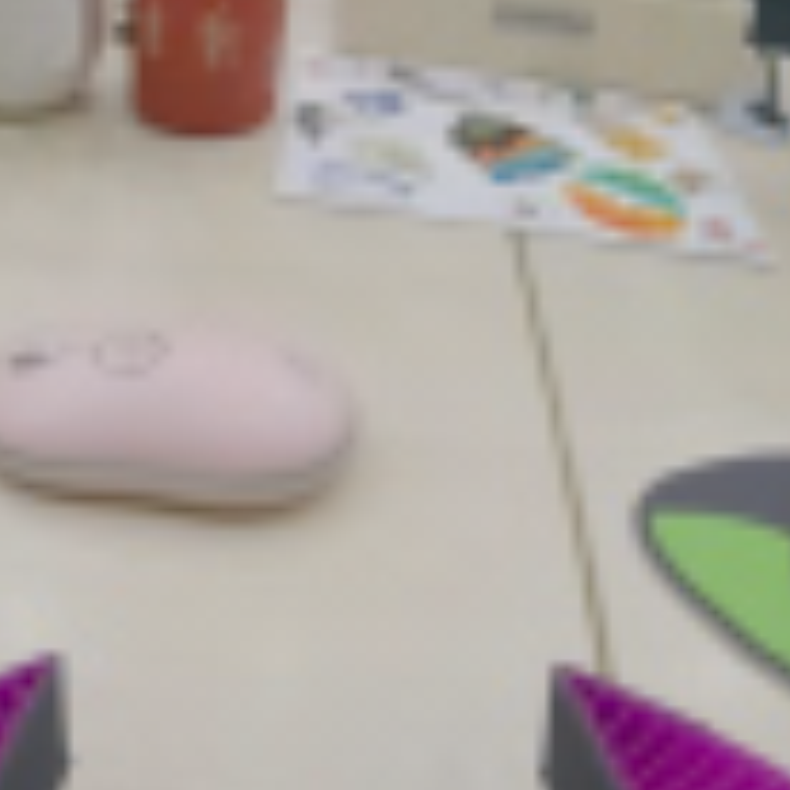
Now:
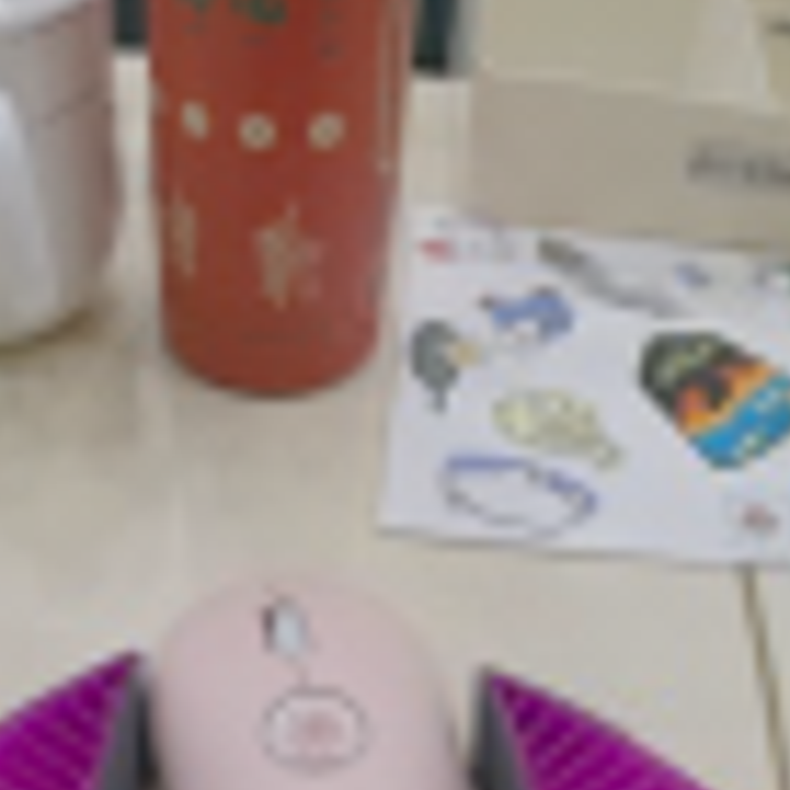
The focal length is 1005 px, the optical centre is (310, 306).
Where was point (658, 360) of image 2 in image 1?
[464, 128]
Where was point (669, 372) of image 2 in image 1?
[471, 135]
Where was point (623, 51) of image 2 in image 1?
out of view
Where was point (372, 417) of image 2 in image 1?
[269, 150]
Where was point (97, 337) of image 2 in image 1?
[87, 111]
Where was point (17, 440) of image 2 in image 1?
[40, 160]
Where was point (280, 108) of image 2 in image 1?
out of view
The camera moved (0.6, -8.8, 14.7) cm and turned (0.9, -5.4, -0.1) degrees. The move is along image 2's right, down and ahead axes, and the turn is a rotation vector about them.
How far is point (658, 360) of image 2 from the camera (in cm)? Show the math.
Match in image 1: (464, 128)
Lens distortion: too large to triangulate
Depth: about 29.0 cm
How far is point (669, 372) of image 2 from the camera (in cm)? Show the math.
Match in image 1: (471, 135)
Lens distortion: too large to triangulate
Depth: about 28.6 cm
